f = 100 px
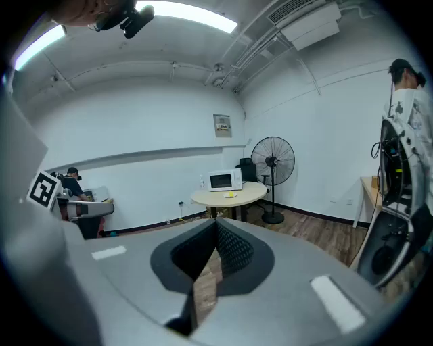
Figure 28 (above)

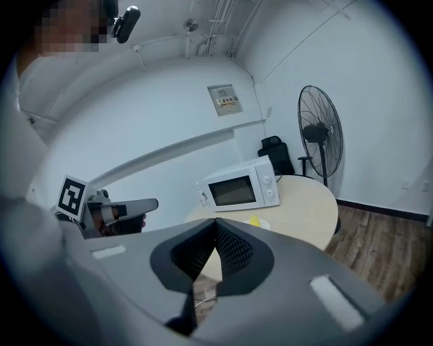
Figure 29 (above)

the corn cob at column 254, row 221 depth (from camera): 0.42 meters
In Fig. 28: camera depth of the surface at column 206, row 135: 2.05 meters
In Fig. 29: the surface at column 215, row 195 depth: 0.65 meters
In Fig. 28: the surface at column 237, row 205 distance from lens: 0.87 meters
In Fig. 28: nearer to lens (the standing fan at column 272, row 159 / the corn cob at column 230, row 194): the corn cob
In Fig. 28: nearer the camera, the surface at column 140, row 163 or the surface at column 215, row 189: the surface at column 215, row 189
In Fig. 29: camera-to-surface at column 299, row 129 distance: 1.15 meters
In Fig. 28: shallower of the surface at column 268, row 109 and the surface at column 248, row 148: the surface at column 268, row 109
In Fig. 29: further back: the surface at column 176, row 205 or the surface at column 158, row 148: the surface at column 176, row 205
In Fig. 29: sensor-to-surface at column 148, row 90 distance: 1.13 meters
